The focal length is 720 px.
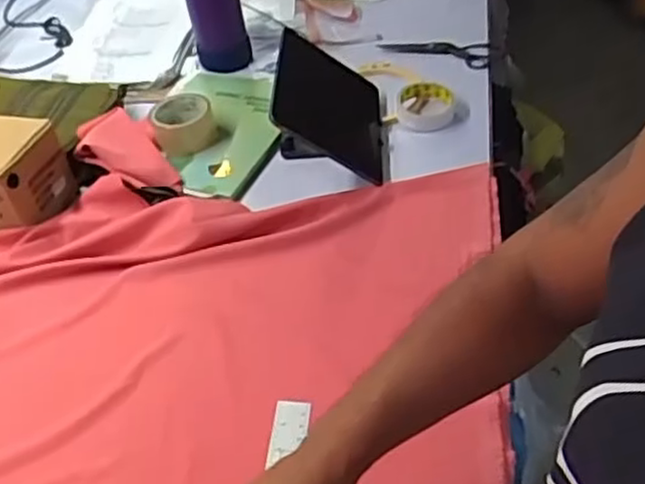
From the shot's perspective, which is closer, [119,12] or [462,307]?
[462,307]

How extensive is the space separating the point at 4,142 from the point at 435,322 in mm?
673

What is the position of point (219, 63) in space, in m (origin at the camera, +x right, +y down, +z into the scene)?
(-0.176, -0.304, 1.221)

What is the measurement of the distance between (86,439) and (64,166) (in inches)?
16.34

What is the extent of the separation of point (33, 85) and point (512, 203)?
3.028 feet

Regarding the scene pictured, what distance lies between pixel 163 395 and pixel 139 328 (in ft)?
0.35

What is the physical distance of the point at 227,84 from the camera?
1.17 m

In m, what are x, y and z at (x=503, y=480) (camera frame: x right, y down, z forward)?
(0.160, 0.211, 0.631)

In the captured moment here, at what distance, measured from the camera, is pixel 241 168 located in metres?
1.01

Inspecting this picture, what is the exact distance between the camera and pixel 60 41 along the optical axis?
4.565 ft

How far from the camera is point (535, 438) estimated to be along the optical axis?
0.96 metres

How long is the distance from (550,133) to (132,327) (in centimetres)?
125.7

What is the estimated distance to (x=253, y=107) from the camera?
3.611 ft

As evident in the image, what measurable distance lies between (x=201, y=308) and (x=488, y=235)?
0.35 metres

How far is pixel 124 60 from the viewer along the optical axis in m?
1.28

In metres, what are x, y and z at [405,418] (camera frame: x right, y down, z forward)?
(0.062, 0.131, 0.532)

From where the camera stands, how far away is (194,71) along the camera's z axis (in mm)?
1232

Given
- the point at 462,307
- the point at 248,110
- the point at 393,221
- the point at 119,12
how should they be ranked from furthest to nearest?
1. the point at 119,12
2. the point at 248,110
3. the point at 393,221
4. the point at 462,307

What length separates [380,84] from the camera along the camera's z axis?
111.6 centimetres

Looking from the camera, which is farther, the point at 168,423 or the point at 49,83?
the point at 49,83

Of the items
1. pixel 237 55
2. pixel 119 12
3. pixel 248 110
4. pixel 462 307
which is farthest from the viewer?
pixel 119 12

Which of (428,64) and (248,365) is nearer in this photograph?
(248,365)

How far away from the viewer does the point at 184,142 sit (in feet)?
3.40
